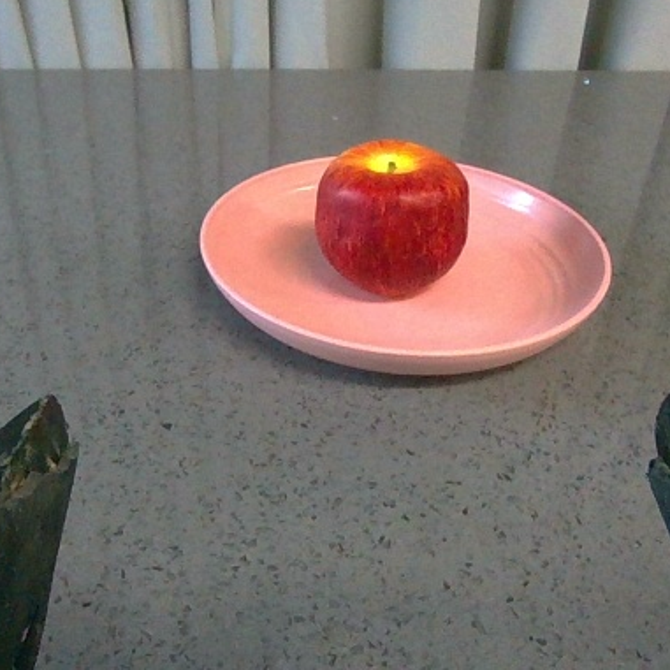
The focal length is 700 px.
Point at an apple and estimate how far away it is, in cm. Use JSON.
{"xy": [394, 196], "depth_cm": 29.8}
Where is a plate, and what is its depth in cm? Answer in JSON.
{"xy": [530, 275], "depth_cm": 35.1}
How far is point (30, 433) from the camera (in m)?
0.09
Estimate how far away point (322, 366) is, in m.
0.30
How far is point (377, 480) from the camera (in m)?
0.24
